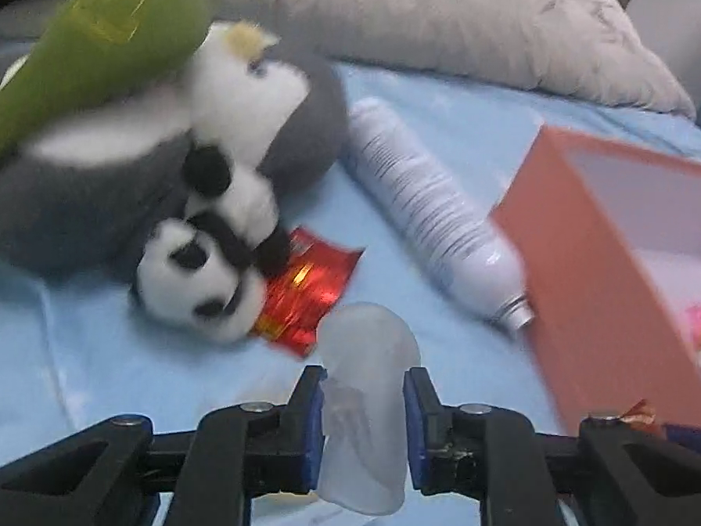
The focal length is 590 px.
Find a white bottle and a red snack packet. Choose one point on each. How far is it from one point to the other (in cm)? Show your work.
White bottle: pixel (474, 264), depth: about 40.5 cm
Red snack packet: pixel (313, 281), depth: about 39.1 cm
Difference in the image plane: about 11.1 cm
Depth difference = 40.5 - 39.1 = 1.4 cm
Distance = sqrt(difference in the image plane^2 + depth difference^2) = sqrt(11.1^2 + 1.4^2) = 11.2 cm
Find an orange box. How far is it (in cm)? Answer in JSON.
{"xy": [587, 200], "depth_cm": 37.6}
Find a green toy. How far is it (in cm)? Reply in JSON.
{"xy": [134, 23], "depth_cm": 30.0}
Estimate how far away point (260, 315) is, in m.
0.354
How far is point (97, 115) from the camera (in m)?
0.312
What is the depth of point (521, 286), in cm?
40.6
